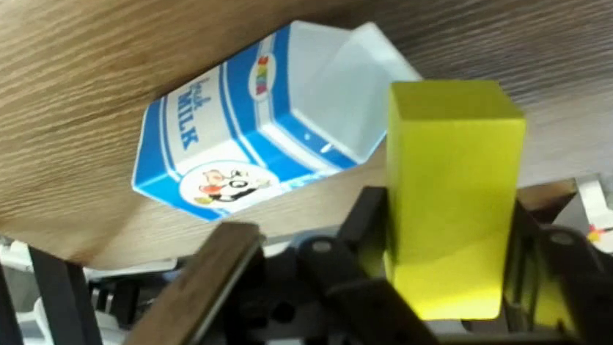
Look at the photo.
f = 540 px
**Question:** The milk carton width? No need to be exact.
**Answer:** 5 centimeters

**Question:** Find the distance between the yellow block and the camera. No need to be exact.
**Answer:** 13 centimeters

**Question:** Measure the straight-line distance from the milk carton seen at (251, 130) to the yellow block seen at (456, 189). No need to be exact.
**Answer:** 7 centimeters

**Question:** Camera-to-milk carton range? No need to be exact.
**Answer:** 17 centimeters

